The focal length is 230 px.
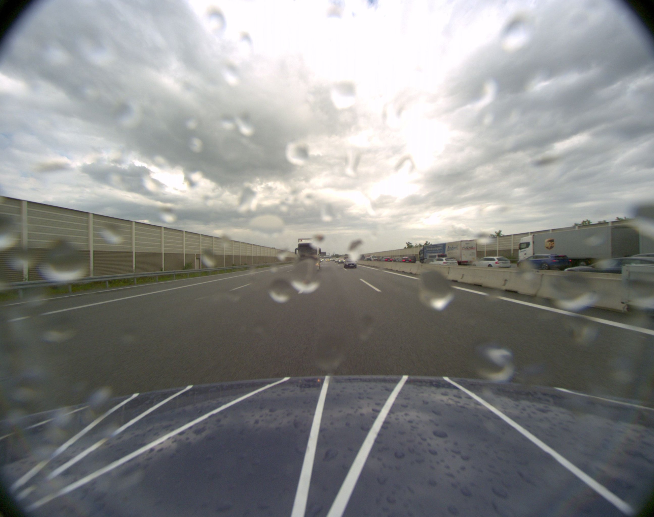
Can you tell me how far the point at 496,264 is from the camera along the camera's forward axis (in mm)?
24240

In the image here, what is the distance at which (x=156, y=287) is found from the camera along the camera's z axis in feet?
48.7

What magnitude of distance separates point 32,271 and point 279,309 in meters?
18.9

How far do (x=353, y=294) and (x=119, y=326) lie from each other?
25.9ft

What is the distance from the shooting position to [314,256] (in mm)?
26134

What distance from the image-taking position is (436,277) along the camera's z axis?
49.7 ft

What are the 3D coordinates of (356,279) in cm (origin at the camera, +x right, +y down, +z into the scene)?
(212, 135, 1705)

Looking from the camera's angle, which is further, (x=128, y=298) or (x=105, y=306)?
(x=128, y=298)

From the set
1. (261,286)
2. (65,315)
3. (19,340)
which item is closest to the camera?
(19,340)

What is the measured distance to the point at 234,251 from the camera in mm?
46546

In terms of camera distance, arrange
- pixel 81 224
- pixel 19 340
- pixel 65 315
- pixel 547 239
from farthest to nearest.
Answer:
pixel 547 239 → pixel 81 224 → pixel 65 315 → pixel 19 340

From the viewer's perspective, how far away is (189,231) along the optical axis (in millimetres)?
31566

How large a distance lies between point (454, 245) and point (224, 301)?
125 ft

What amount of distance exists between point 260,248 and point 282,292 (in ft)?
184

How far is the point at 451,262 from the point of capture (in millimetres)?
25876

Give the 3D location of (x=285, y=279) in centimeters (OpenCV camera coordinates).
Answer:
(-329, 144, 1777)

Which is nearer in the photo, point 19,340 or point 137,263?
point 19,340

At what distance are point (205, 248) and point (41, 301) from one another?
85.9 feet

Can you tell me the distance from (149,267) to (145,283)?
20.8 ft

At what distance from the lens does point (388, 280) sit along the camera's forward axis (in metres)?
16.1

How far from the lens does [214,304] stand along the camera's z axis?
862cm

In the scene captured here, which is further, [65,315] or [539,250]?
[539,250]

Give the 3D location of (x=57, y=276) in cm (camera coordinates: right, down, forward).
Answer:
(-1907, 106, 1618)
